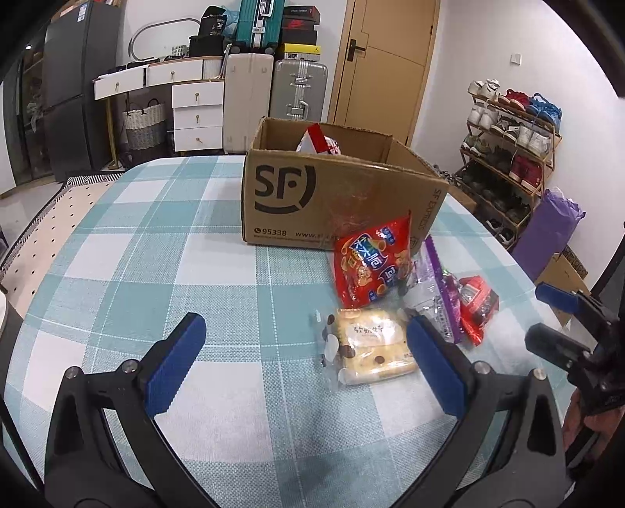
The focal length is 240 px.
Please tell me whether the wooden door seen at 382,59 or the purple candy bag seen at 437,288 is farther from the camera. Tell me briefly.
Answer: Probably the wooden door.
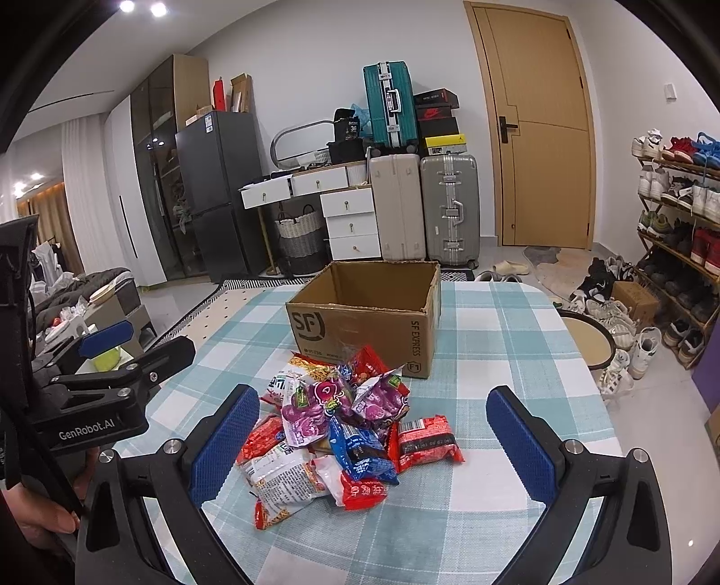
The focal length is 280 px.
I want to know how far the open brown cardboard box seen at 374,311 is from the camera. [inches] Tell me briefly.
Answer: I'd estimate 12.9 inches.
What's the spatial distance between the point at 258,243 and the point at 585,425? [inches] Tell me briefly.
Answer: Close to 91.9 inches.
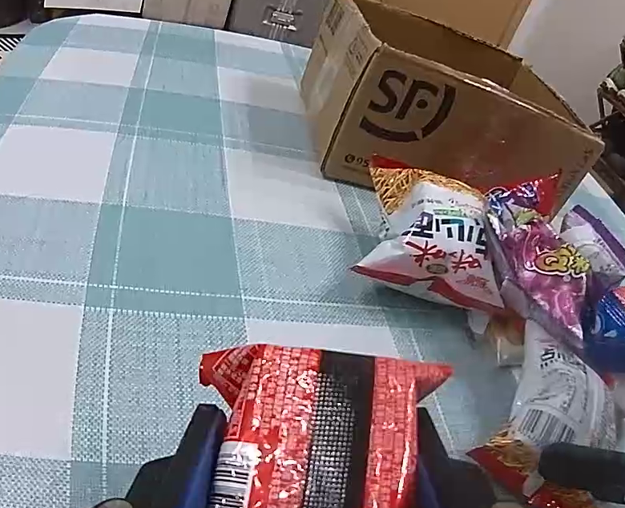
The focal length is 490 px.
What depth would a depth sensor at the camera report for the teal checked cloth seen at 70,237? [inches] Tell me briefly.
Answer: Roughly 9.0 inches.
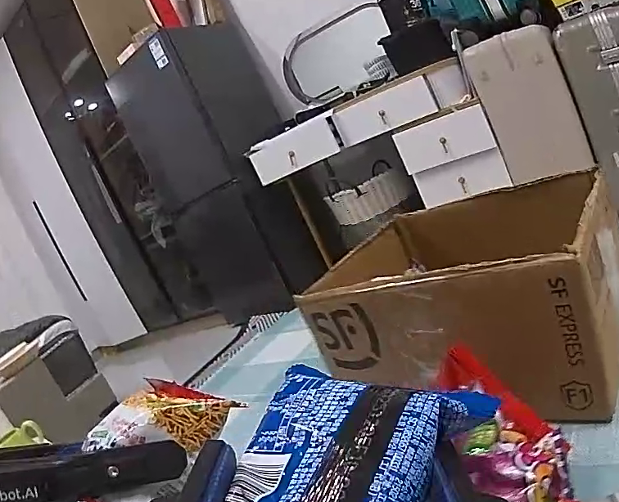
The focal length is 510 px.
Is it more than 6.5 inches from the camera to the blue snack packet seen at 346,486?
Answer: No.
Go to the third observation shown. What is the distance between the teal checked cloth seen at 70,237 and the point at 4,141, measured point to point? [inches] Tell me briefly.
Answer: About 4.2 inches.
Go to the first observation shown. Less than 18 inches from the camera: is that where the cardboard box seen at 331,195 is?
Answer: Yes.
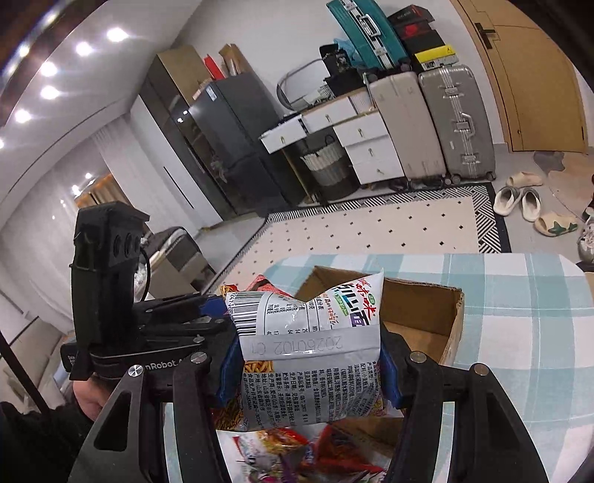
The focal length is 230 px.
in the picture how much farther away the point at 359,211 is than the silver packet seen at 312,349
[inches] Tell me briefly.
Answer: About 56.0 inches.
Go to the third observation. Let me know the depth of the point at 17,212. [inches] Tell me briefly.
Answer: Estimated at 9.0 inches.
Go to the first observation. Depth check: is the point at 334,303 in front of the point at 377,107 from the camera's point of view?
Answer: Yes.
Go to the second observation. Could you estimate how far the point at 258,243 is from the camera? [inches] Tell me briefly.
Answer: Roughly 82.9 inches from the viewpoint.
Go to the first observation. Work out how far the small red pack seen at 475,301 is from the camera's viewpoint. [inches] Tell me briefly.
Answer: Depth: 7.3 inches.
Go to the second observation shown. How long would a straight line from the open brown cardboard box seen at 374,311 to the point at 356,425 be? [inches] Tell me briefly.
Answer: I get 5.3 inches.
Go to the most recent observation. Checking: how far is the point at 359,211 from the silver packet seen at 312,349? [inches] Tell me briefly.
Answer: Close to 59.4 inches.
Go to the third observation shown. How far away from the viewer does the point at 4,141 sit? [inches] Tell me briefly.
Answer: It's 10.5 inches away.
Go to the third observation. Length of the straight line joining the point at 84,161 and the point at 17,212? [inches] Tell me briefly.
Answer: It comes to 2.4 inches.
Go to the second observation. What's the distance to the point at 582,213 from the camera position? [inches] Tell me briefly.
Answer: Around 68.3 inches.
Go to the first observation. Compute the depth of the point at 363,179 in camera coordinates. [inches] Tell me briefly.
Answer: 8.0 inches or so.
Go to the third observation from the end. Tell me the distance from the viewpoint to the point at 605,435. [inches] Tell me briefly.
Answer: About 7.5 inches.
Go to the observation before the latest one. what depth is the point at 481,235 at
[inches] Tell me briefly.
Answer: Its depth is about 15.9 inches.
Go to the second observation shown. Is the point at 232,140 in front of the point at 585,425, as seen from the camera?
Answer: No.
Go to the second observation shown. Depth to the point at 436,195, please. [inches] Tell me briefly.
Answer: 60.6 inches or so.
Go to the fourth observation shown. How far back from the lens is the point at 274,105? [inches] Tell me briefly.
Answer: Around 98.7 inches.
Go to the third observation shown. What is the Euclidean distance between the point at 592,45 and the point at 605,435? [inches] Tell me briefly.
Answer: The distance is about 92.3 inches.
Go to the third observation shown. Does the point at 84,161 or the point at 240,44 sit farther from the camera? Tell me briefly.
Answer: The point at 240,44 lies farther out.
